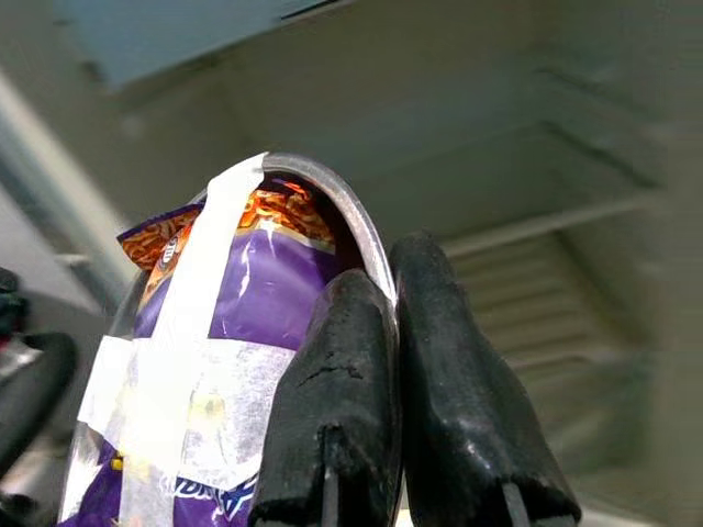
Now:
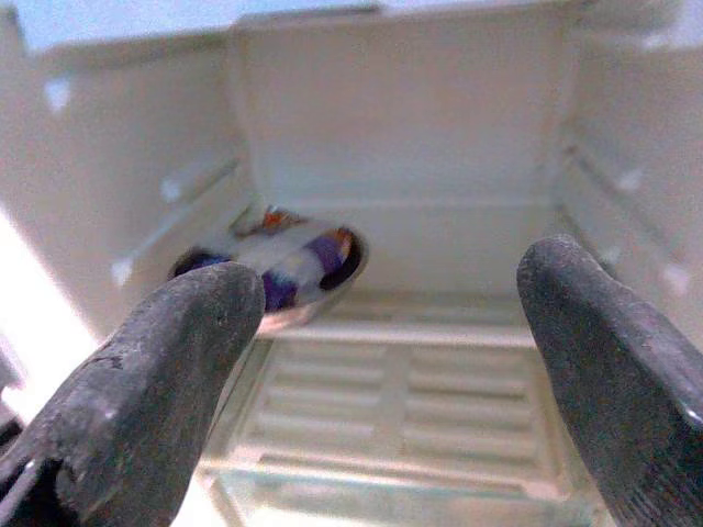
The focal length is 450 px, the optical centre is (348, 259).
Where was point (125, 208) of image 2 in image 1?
hidden
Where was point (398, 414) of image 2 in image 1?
hidden
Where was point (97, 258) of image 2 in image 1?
hidden
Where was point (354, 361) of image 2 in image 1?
hidden
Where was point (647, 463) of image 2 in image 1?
on the gripper
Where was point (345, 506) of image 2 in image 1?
hidden
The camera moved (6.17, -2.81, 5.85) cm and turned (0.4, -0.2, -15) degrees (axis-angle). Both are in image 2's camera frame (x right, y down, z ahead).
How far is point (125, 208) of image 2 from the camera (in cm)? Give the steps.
Match in image 1: hidden, so can't triangulate
Estimated depth ≈ 32.4 cm
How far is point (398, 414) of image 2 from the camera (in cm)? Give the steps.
Match in image 1: hidden, so can't triangulate
Estimated depth ≈ 46.1 cm
